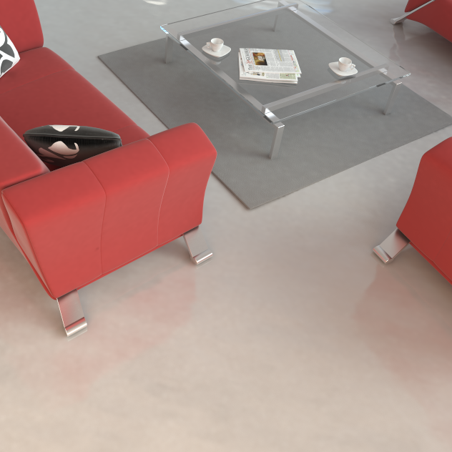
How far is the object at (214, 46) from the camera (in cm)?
387.0
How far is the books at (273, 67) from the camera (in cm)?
380.6
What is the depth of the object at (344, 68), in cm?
382.8
